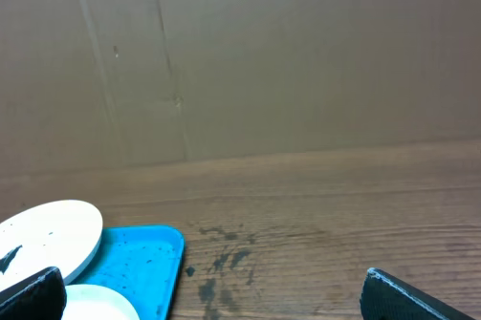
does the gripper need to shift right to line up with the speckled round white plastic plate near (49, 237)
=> No.
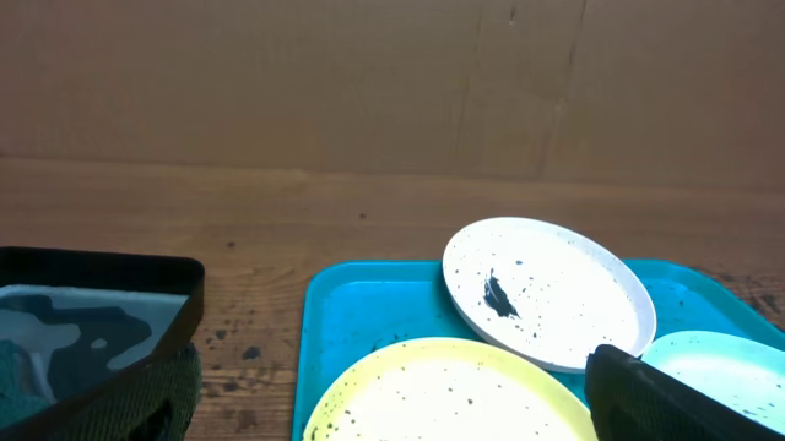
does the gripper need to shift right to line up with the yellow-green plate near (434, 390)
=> Yes.
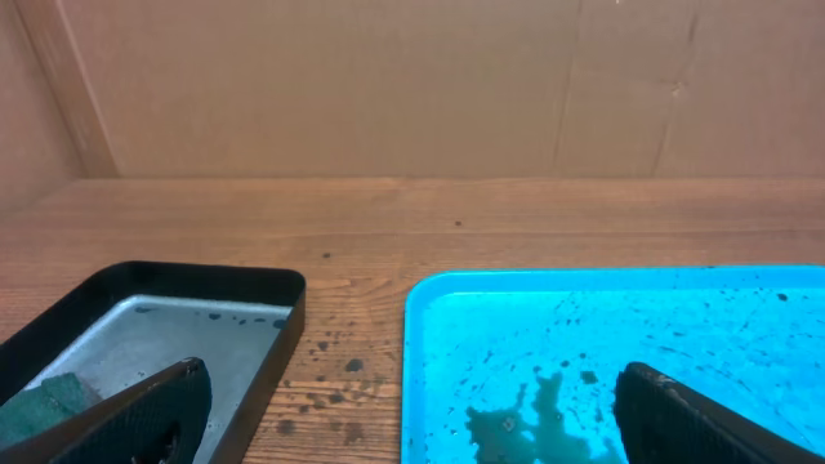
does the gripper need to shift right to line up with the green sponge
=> No.
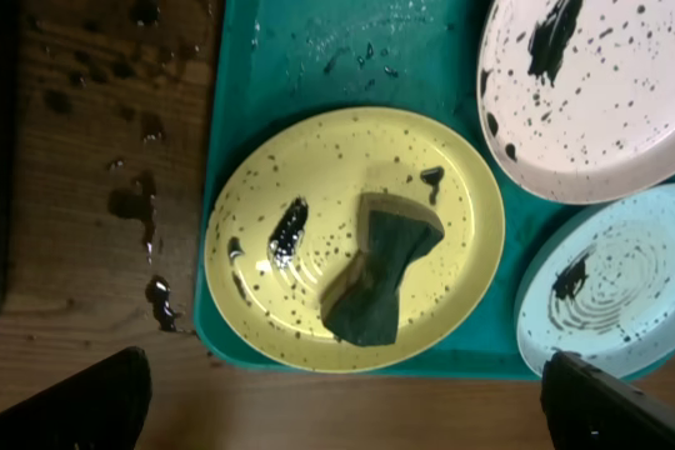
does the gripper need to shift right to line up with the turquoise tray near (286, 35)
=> No.
